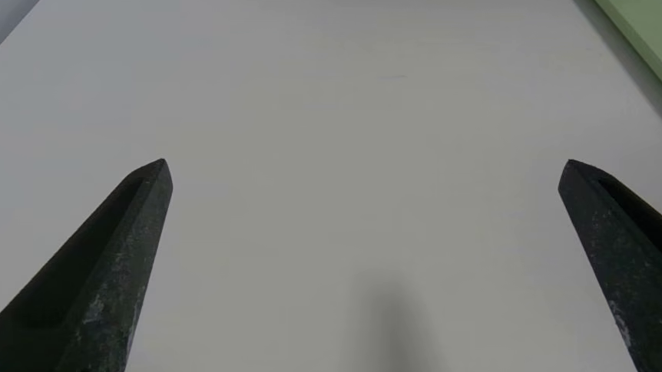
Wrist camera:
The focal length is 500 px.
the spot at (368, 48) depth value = 321 millimeters
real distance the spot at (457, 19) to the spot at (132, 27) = 232 millimeters
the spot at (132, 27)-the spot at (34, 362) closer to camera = the spot at (34, 362)
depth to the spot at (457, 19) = 340 millimeters
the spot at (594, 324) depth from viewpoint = 186 millimeters
